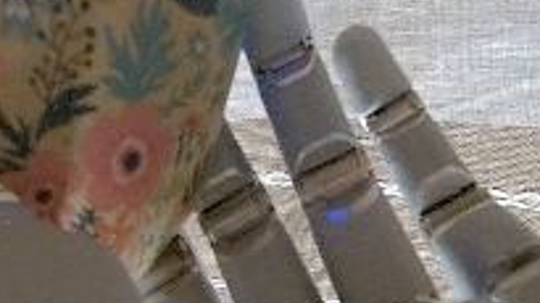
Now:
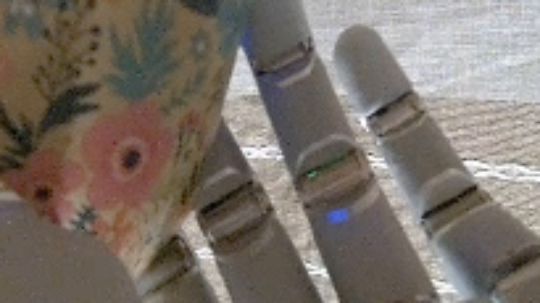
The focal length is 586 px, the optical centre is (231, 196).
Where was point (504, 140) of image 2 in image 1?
[522, 168]
